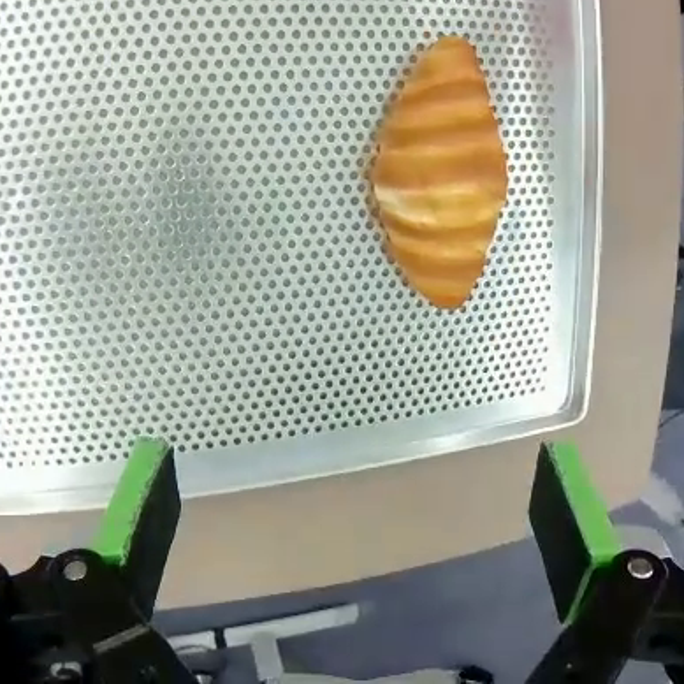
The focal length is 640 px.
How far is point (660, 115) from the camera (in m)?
0.389
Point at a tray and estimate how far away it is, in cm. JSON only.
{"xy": [132, 120], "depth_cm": 30.4}
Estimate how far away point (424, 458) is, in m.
0.395
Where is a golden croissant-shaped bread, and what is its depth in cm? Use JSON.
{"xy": [436, 173], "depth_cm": 30.9}
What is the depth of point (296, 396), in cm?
36.5
